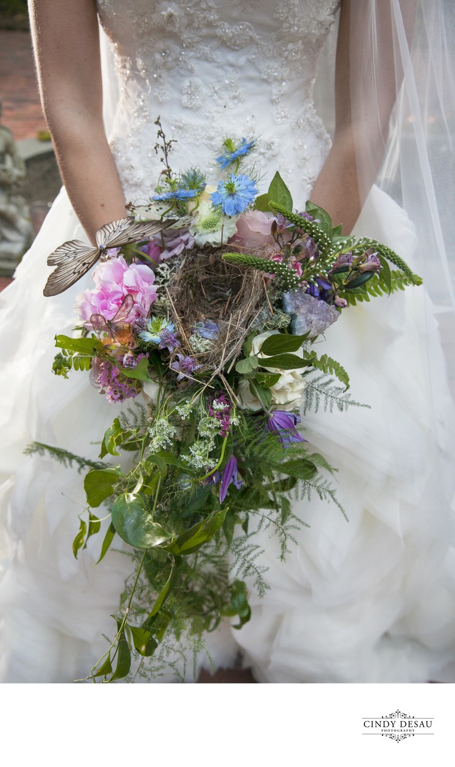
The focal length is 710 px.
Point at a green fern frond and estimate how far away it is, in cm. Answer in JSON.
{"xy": [63, 456], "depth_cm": 89.9}
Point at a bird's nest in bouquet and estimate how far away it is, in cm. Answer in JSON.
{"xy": [214, 304], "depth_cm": 76.5}
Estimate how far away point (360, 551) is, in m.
0.942
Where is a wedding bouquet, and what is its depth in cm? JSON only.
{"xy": [212, 394], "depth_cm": 72.7}
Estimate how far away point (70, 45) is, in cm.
91.0
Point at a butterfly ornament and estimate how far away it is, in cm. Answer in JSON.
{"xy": [90, 255], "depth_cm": 72.5}
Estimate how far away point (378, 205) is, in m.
0.905
